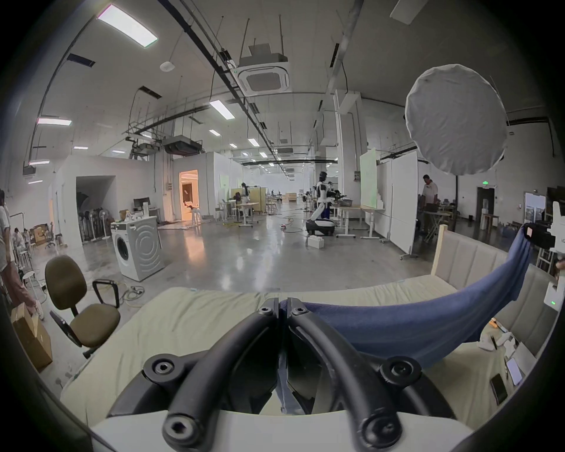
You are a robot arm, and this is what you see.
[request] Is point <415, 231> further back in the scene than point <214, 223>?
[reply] no
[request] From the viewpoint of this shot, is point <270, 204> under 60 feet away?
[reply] yes
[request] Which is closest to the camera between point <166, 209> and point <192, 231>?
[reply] point <192, 231>
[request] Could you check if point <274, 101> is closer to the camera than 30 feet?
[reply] yes
